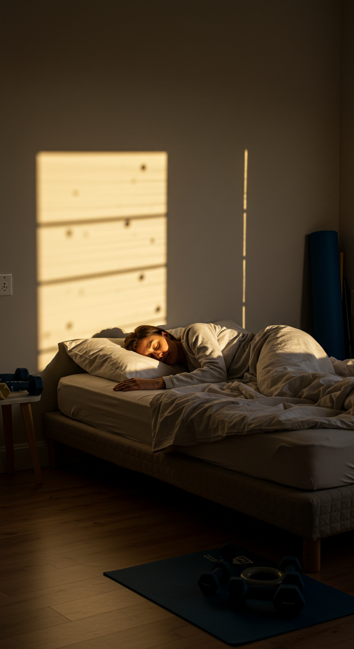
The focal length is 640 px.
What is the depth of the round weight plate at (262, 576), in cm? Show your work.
Endpoints: (240, 575), (283, 577)
Physical size ≈ 13.2 cm
Size in pixels = √((283 - 240)² + (577 - 575)²) = 43 px
Distance from the camera = focal length × physical size / size in pixels = 640 × 13.2 / 43 = 196.5 cm
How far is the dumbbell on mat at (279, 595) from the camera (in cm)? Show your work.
Endpoints: (228, 592), (304, 602)
Physical size ≈ 22.1 cm
Size in pixels = √((304 - 228)² + (602 - 592)²) = 77 px
Distance from the camera = focal length × physical size / size in pixels = 640 × 22.1 / 77 = 183.7 cm
